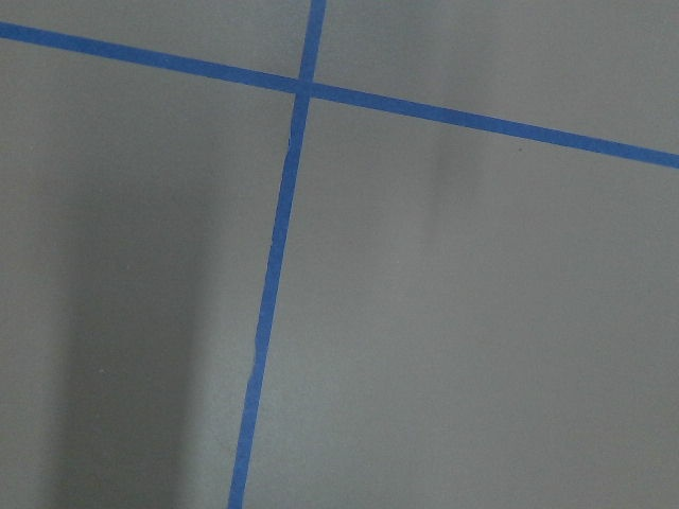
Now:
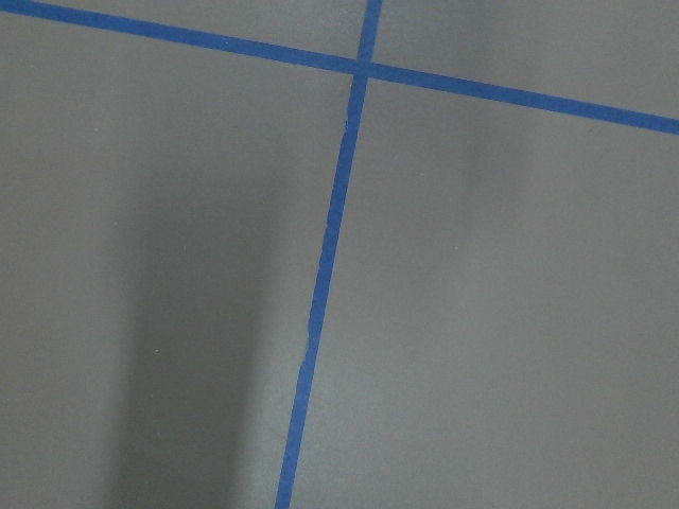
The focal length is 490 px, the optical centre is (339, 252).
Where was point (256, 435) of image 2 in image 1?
[205, 450]
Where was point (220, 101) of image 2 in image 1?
[161, 118]
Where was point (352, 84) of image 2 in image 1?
[295, 103]
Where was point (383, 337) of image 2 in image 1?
[329, 349]
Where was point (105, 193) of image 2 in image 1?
[42, 213]
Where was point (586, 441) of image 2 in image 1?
[520, 439]
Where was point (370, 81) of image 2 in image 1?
[313, 100]
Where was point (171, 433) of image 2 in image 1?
[118, 453]
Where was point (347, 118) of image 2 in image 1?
[290, 136]
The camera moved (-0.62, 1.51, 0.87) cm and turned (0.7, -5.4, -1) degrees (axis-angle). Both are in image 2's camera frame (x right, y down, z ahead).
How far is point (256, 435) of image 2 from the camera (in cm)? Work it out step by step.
Same point in image 1: (205, 450)
Lens distortion: small
Without the rotation = (205, 450) rotated by (-0.7, 5.4, 1) degrees = (250, 451)
Disparity in y = 451 − 435 = 16 px
Pixels from centre = 451 − 252 = 199 px
Depth = (focal length × move down − pixels from centre × move ahead) / disparity = (490 × 1.51 − 199 × 0.87) / 16 = (739.9 − 173.13) / 16 = 566.77 / 16 = 35.4 cm
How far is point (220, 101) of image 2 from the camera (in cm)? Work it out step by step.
Same point in image 1: (161, 118)
Lens distortion: small
Without the rotation = (161, 118) rotated by (-0.7, 5.4, 1) degrees = (214, 126)
Disparity in y = 126 − 101 = 25 px
Pixels from centre = 126 − 252 = -126 px
Depth = (focal length × move down − pixels from centre × move ahead) / disparity = (490 × 1.51 − (-126) × 0.87) / 25 = (739.9 − (-109.62)) / 25 = 849.52 / 25 = 34.0 cm
